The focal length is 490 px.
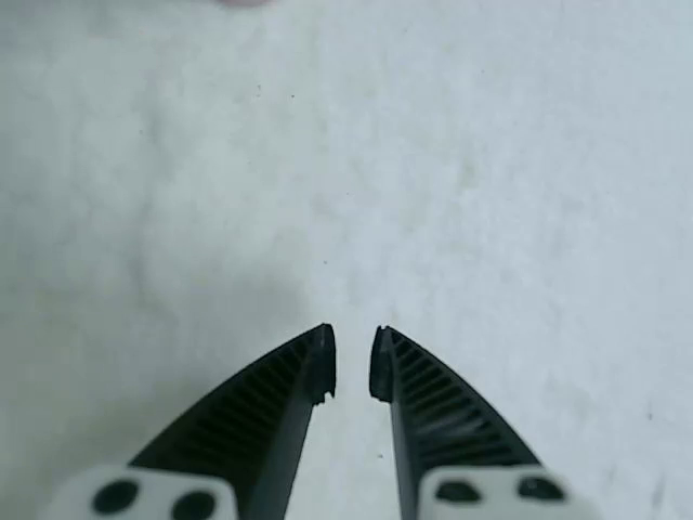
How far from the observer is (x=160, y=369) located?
0.427 feet

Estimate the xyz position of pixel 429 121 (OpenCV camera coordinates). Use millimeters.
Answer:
(25, -50, 176)

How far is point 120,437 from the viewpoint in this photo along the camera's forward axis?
0.124 metres

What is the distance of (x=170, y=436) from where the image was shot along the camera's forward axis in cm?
9.0

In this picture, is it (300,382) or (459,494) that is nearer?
(459,494)

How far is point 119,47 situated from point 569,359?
7.02 inches

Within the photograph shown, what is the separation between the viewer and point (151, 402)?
12.8 centimetres

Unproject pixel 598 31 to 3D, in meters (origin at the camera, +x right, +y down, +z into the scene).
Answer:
(0.106, -0.101, 0.216)

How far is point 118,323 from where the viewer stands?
129 mm

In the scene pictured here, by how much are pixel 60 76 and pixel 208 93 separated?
0.130ft

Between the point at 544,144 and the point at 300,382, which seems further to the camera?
the point at 544,144

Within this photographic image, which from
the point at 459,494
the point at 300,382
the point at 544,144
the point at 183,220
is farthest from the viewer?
the point at 544,144

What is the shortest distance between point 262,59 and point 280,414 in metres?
0.115

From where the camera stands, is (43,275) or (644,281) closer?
(43,275)

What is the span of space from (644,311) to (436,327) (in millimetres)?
92

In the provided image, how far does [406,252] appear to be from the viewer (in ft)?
0.532

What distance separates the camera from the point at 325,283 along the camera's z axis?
15.1cm

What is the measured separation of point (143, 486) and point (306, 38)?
14.3 cm

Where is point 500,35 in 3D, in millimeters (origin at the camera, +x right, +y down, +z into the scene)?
(57, -90, 196)

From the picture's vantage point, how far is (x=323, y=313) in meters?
0.148

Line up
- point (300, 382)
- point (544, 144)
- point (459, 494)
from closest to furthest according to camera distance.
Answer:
point (459, 494), point (300, 382), point (544, 144)

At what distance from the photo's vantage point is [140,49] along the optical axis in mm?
146

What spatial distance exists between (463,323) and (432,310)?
1.2 cm
